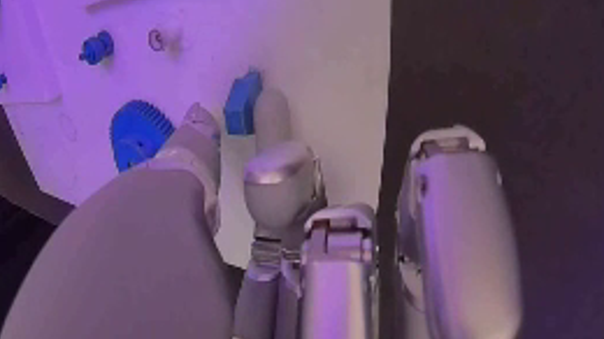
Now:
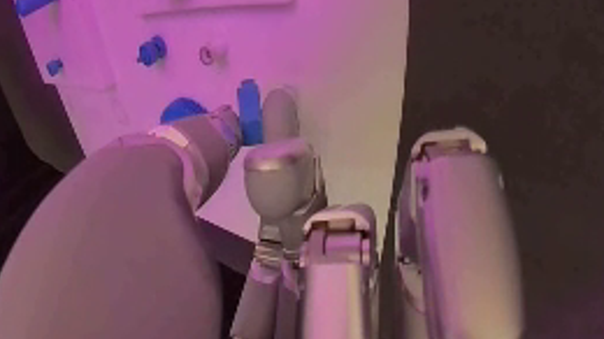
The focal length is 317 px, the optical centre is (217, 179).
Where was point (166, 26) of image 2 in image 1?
[112, 15]
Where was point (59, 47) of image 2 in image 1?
[2, 59]
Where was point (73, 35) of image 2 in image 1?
[15, 42]
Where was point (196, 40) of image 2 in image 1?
[145, 25]
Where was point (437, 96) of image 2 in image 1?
[429, 61]
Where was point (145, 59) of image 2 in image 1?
[89, 56]
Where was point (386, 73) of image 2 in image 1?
[368, 36]
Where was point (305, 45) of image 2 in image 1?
[271, 14]
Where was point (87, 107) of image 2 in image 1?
[34, 126]
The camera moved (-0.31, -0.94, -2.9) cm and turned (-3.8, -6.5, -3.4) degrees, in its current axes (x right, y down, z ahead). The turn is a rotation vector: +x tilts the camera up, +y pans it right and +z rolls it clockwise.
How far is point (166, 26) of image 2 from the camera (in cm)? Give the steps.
Match in image 1: (112, 15)
Lens distortion: too large to triangulate
Estimated depth: about 20.0 cm
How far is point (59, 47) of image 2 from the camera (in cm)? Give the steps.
Match in image 1: (2, 59)
Lens distortion: too large to triangulate
Estimated depth: about 28.2 cm
